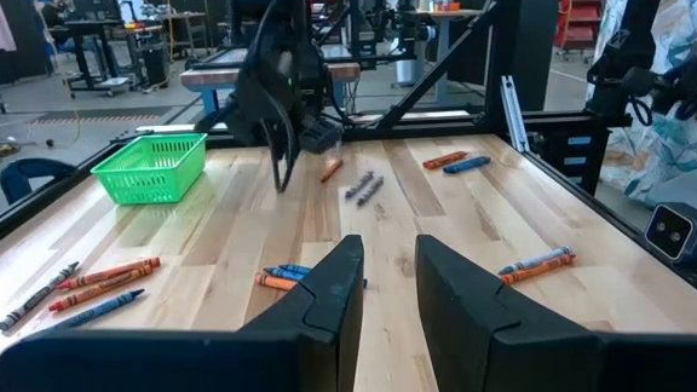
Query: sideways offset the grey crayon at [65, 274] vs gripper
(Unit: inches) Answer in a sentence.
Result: The lateral move that lines the hand up with the grey crayon at [65, 274] is 12.1 inches left.
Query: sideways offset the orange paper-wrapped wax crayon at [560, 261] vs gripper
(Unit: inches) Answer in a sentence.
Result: The lateral move that lines the hand up with the orange paper-wrapped wax crayon at [560, 261] is 7.6 inches right.
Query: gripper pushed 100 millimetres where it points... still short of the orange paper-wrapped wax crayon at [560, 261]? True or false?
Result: true
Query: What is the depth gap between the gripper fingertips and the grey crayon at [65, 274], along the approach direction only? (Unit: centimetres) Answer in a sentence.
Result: Counting only the direction the gripper points, the grey crayon at [65, 274] is ahead of the jaw tips by 24.2 centimetres.
